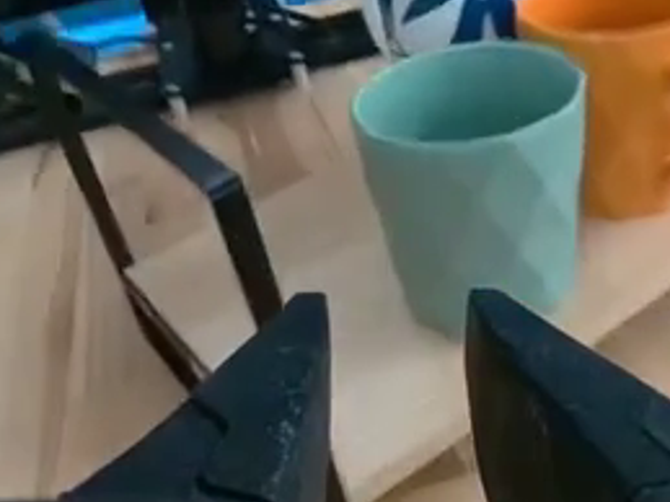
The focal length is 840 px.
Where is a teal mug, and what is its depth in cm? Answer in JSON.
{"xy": [469, 115], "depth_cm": 36.3}
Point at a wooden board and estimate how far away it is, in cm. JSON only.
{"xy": [399, 389], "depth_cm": 33.1}
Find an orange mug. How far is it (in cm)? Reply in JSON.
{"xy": [642, 68], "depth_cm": 34.6}
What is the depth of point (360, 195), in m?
0.462
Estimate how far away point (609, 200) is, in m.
0.392
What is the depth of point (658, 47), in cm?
34.1
